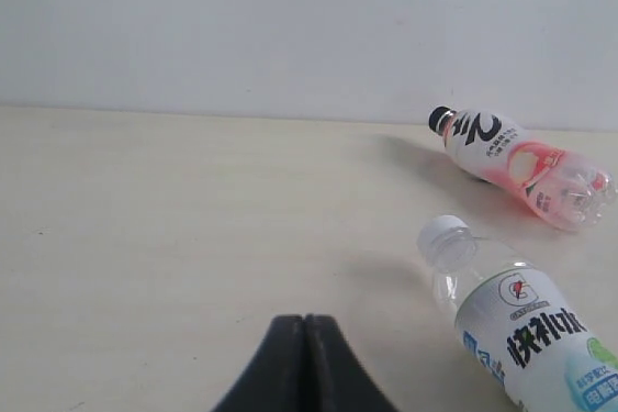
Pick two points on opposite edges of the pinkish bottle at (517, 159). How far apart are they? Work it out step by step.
Real size ~ 20.7 cm
Opposite edges: (436, 108), (599, 212)
Apparent size = sqrt((599 - 436)**2 + (212 - 108)**2) = 193 px
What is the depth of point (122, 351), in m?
0.344
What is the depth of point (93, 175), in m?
0.524
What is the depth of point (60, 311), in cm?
36.9
